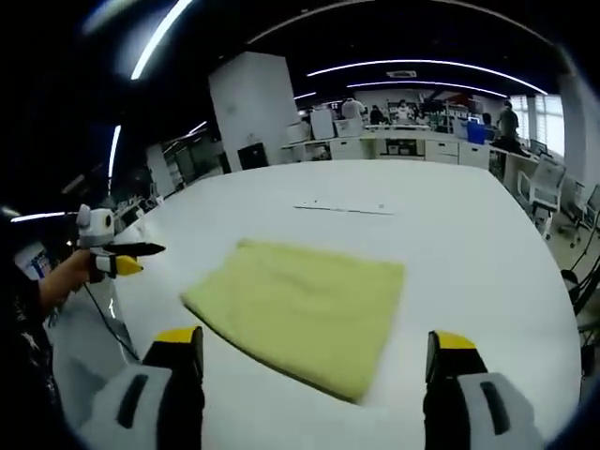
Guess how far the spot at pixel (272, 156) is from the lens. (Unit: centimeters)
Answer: Around 275.9 centimeters.
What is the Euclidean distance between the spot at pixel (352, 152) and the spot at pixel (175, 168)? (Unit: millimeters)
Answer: Around 5547 millimeters.
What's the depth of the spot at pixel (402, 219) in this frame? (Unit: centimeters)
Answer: Around 42.6 centimeters.
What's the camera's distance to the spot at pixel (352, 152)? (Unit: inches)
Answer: Around 85.6 inches.
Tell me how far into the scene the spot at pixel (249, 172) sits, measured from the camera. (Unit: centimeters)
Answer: Around 130.5 centimeters.
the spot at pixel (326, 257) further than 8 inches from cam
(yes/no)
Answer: Yes.
